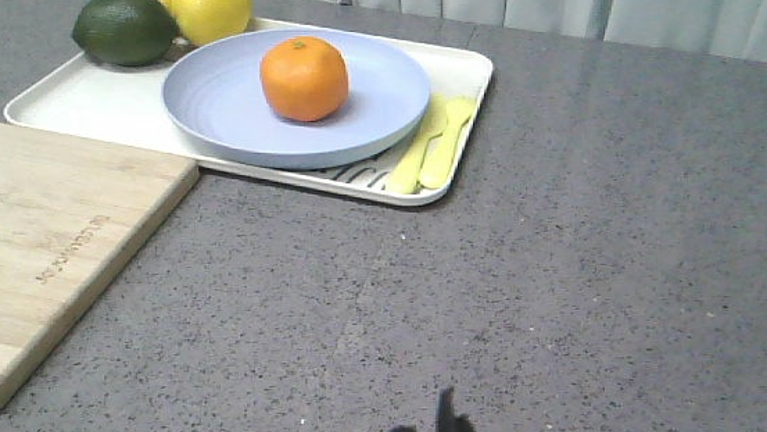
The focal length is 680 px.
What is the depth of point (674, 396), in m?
0.396
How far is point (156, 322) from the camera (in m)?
0.420
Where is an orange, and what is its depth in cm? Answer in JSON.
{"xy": [303, 78], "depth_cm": 54.7}
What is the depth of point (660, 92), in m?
0.675
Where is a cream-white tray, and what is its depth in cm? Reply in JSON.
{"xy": [78, 104], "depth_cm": 59.8}
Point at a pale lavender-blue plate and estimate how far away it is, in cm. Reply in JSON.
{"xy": [384, 104], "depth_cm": 61.2}
